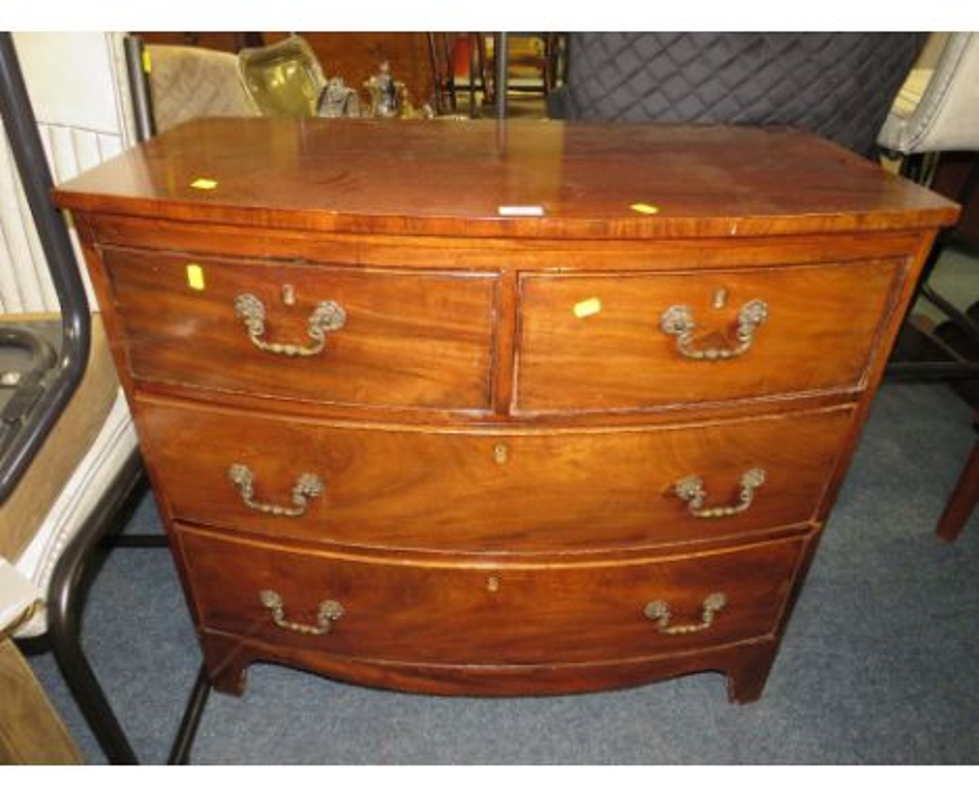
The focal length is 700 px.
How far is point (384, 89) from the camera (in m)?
1.969
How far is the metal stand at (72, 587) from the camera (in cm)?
85.5
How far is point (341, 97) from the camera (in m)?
1.783
